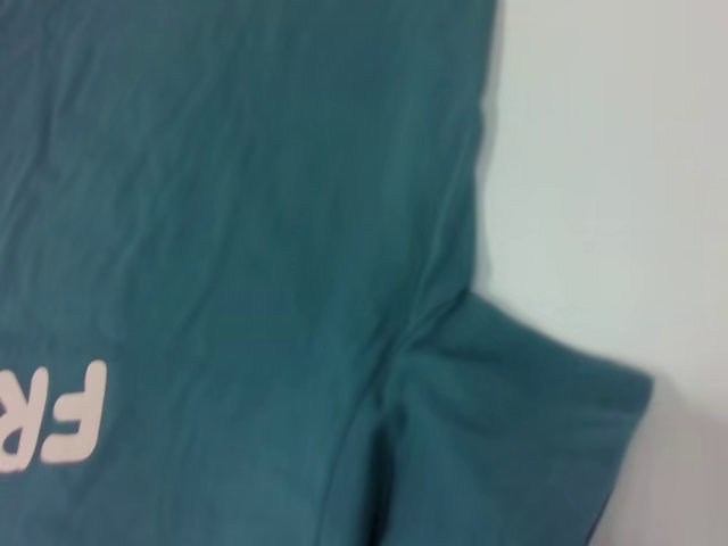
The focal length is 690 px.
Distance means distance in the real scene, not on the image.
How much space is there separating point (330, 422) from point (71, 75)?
0.931 feet

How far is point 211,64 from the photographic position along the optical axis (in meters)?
0.387

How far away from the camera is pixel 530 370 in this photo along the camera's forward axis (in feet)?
0.885

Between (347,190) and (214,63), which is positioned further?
(214,63)

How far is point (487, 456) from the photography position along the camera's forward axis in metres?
0.261

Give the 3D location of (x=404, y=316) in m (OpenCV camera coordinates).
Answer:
(0.014, 0.017, 0.295)

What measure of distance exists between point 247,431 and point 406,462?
0.073 meters

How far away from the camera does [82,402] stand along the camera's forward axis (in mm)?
335

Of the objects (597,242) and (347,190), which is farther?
(347,190)

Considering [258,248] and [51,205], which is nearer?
[258,248]

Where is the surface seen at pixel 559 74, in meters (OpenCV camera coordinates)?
(0.084, -0.091, 0.312)

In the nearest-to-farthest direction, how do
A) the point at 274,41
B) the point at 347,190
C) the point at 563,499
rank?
the point at 563,499 < the point at 347,190 < the point at 274,41

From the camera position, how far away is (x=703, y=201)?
0.268 metres

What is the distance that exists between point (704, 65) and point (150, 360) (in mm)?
277

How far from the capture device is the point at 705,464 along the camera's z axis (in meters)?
0.238

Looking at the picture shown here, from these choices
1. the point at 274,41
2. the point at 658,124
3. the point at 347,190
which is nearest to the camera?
the point at 658,124

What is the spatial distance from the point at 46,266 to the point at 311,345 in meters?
0.169

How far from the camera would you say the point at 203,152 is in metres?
0.366

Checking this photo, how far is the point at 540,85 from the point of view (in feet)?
1.026

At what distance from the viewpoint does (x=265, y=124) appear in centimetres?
35.8

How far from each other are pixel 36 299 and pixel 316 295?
162 mm

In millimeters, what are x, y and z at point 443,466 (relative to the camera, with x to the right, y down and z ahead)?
(28, 74, 267)

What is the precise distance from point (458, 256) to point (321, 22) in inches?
6.31
